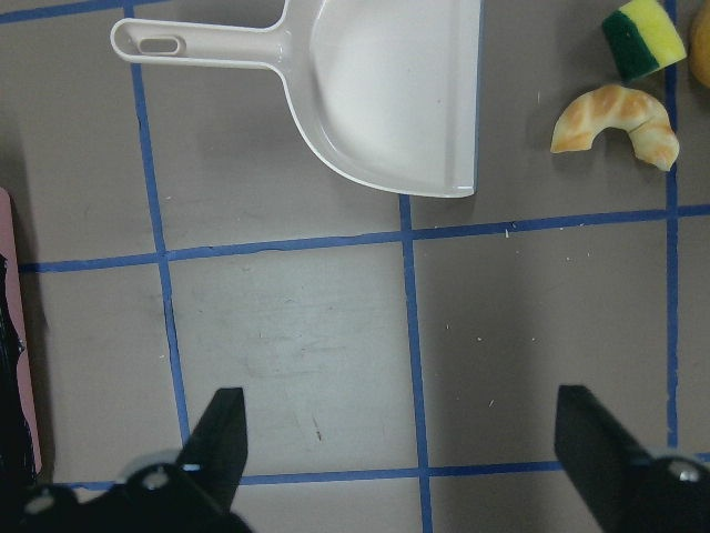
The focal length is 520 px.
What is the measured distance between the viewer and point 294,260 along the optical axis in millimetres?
495

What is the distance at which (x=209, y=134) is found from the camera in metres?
0.483

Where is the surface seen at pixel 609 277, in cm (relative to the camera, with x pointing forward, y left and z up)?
(47.8, -22.6, -1.1)

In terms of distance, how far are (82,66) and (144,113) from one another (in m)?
0.072

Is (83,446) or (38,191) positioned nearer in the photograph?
(38,191)

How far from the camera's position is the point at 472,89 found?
1.514 feet

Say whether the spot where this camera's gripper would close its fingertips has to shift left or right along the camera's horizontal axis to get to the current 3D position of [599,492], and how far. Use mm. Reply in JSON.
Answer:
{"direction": "right", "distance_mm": 42}

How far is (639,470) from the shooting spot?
0.106m

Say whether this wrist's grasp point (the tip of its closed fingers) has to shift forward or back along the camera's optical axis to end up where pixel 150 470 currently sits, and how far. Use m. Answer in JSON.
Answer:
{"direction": "back", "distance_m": 0.063}

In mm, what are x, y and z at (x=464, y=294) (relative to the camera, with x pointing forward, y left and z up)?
(489, -94, -28)

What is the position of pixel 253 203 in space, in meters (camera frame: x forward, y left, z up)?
(0.490, 0.104, 0.058)

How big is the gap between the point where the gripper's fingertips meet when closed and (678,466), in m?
0.078

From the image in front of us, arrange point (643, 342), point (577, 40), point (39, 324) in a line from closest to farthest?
point (577, 40), point (643, 342), point (39, 324)

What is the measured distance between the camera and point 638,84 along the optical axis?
0.453 metres

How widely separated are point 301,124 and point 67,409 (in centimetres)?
38.4

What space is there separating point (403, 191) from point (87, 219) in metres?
0.308

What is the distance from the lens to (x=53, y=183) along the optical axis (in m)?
0.500

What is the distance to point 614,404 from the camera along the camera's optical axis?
0.495 m

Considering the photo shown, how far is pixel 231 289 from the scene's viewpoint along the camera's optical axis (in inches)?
19.81

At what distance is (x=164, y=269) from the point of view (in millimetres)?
505

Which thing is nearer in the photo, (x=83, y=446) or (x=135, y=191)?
(x=135, y=191)

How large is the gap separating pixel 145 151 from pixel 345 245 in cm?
20.8

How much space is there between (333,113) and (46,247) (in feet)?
1.022

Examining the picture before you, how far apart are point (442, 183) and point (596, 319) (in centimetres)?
19.2

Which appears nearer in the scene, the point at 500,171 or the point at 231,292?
the point at 500,171

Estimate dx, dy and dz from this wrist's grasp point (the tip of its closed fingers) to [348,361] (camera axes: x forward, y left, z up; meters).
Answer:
(0.347, 0.026, -0.055)

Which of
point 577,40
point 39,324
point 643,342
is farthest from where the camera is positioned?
point 39,324
